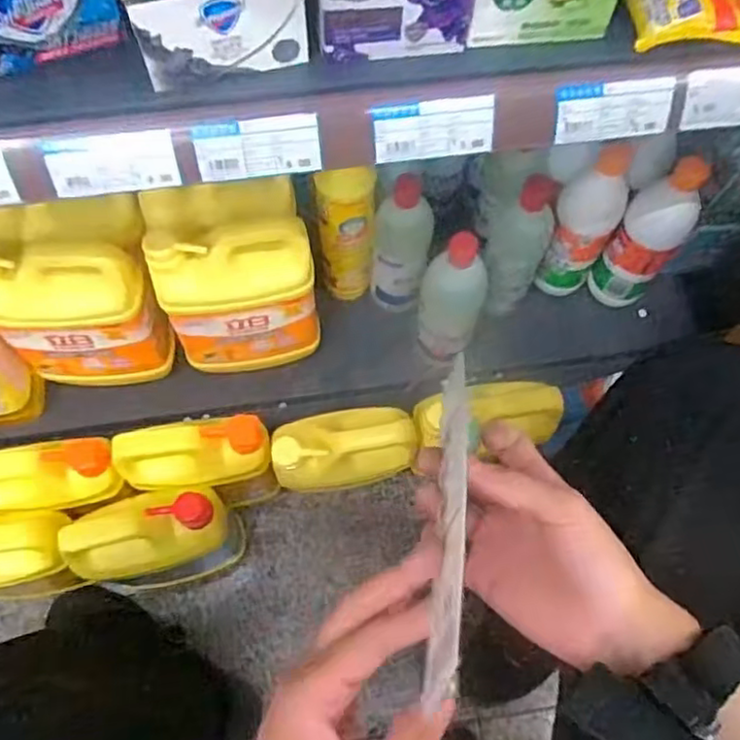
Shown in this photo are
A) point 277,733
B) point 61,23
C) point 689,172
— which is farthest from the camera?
point 689,172

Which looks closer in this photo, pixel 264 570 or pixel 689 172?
pixel 689 172

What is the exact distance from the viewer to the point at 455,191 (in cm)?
79.5

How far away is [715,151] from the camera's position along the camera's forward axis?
701 millimetres

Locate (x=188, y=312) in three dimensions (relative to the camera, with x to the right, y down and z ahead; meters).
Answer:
(-0.168, -0.053, 0.624)

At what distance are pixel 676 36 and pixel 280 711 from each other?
43.9cm

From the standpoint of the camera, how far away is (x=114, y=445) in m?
0.651

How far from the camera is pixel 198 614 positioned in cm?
80.1

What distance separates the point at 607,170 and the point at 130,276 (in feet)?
1.530

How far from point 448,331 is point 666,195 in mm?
252

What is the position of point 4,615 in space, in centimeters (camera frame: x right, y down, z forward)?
(-42.9, 28.7, 79.1)

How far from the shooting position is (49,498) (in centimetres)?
64.7

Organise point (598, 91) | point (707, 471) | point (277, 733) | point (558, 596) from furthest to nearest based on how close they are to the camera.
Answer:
point (707, 471), point (598, 91), point (558, 596), point (277, 733)

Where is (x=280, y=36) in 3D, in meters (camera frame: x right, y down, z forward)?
(-0.053, -0.198, 0.401)

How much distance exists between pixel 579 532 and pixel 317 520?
54.0 cm

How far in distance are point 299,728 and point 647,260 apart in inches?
23.98

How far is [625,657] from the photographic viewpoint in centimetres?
32.5

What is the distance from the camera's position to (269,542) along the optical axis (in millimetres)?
829

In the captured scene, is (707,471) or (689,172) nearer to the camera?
(689,172)

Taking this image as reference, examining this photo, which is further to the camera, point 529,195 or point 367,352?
point 367,352

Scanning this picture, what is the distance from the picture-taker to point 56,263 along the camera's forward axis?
570 mm

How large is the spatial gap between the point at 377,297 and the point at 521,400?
0.220 m

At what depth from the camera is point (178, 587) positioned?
80.4 centimetres
